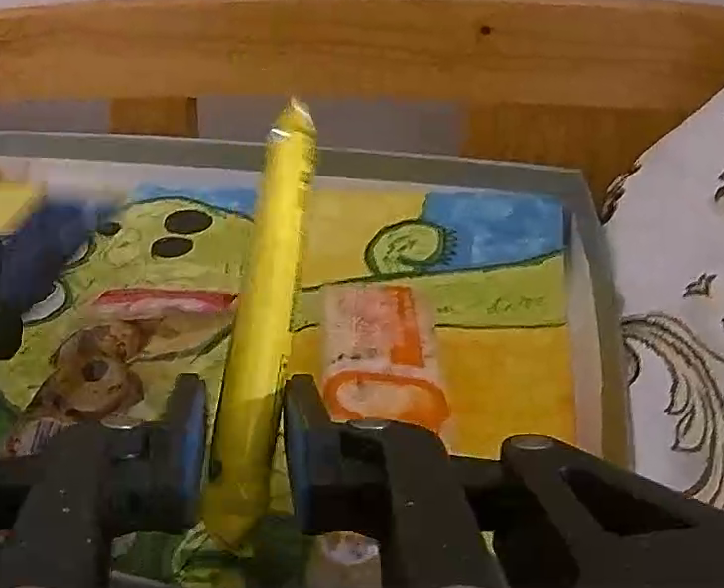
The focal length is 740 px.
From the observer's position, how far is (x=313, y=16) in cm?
35.2

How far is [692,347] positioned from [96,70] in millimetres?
325

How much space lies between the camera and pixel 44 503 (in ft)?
0.239

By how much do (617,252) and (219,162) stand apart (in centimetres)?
20.7

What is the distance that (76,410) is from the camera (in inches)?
8.22

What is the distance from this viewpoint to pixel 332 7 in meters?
0.349

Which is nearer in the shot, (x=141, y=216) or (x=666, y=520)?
(x=666, y=520)

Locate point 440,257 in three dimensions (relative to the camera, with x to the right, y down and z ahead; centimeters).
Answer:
(3.5, -1.6, 32.6)

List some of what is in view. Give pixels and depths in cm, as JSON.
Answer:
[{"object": "yellow stick packet", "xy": [269, 325], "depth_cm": 12.9}, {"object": "brown snack", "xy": [90, 375], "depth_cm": 22.1}, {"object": "orange packet", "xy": [378, 345], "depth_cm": 22.2}]

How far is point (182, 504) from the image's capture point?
9.3cm

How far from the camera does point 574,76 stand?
347mm

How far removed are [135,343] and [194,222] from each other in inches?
4.89

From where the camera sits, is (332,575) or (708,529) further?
(332,575)

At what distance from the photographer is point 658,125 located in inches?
13.70

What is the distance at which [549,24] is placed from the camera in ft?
1.113

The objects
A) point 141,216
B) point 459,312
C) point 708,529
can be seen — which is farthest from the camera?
point 141,216

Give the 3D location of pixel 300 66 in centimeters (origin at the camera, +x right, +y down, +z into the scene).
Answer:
(-3.0, -11.5, 36.3)

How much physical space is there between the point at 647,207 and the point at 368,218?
131 millimetres
